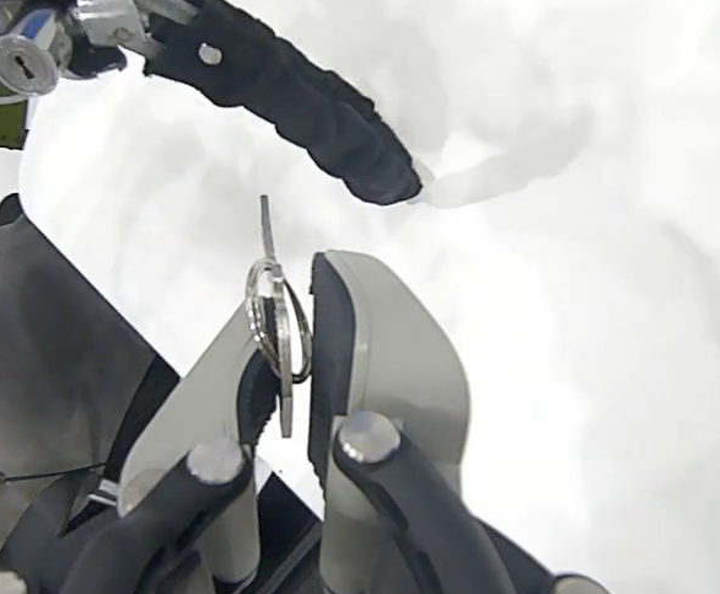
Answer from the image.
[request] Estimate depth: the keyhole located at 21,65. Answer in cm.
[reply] 15.6
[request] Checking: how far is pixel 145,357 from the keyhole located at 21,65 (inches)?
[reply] 24.8
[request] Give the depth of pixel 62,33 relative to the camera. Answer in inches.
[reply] 6.2
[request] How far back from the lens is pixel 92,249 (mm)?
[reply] 560
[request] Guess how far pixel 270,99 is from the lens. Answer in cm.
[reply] 21.9
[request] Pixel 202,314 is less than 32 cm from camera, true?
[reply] No.
